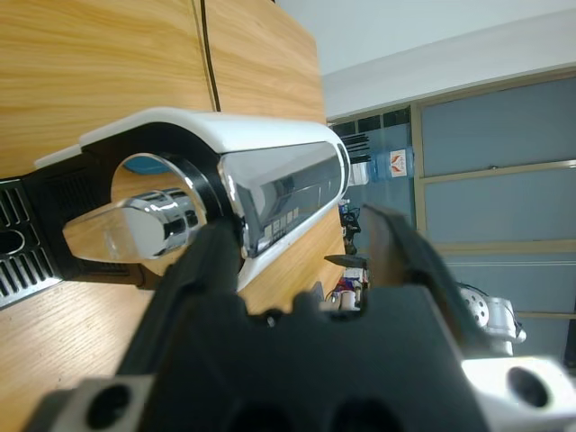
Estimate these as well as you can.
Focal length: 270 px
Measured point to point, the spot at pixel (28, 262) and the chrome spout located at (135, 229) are 150 mm apart.
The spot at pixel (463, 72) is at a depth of 1765 mm.
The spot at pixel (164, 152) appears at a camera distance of 125 mm.
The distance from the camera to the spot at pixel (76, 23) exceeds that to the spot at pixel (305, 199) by 63 mm.
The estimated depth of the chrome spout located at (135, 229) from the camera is 113 mm.
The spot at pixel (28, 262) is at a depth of 190 mm.
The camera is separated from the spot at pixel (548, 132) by 1851 mm.
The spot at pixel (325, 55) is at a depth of 1990 mm.
